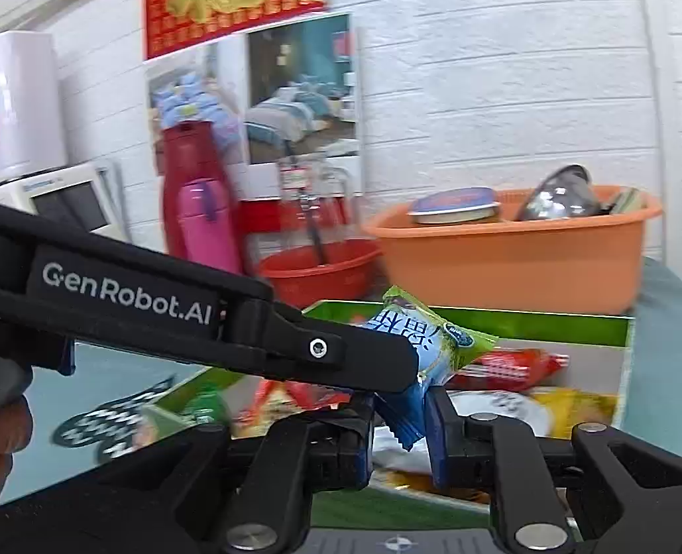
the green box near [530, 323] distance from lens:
34.6 centimeters
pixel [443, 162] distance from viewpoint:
69.5 centimeters
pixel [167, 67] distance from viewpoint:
77.7 centimeters
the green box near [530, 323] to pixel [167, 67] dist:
74.2 centimeters
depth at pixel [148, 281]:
8.8 centimeters
